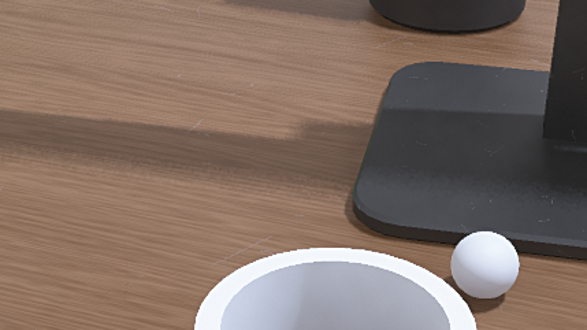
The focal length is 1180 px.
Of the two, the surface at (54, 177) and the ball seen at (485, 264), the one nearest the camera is the ball seen at (485, 264).
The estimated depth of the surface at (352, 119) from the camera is twenty-four inches.
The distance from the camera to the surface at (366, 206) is twenty-one inches.
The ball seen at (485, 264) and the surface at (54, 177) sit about nine inches from each other.
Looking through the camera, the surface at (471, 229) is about twenty inches away.
